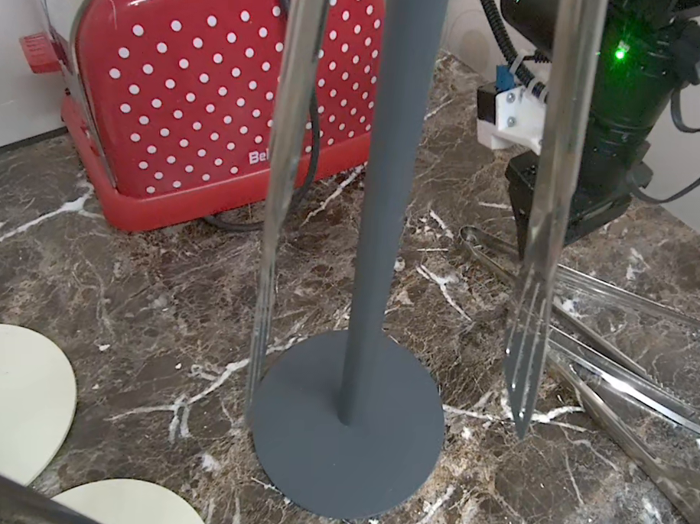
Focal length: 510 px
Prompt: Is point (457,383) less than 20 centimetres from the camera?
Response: no

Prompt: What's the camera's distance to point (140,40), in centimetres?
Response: Somewhere near 36.6 centimetres.

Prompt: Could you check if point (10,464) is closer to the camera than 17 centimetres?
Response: no

